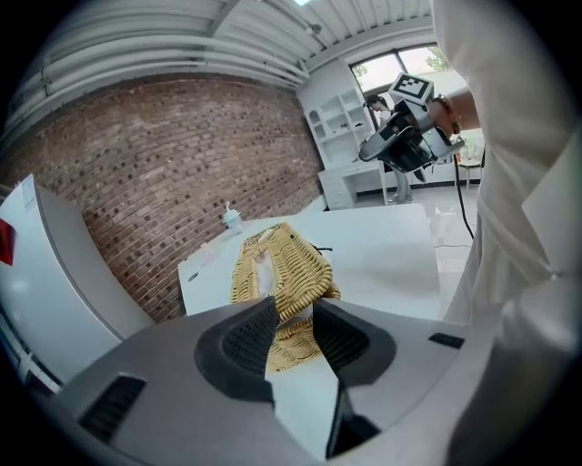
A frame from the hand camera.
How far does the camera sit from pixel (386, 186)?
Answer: 207.9 centimetres from the camera.
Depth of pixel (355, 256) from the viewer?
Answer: I'd say 29.7 centimetres.
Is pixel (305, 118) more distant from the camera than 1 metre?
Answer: Yep.
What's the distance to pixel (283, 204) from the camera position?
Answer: 181.8 centimetres.
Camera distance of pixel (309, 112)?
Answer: 203.9 centimetres or so.
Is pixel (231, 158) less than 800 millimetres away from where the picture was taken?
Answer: Nope.
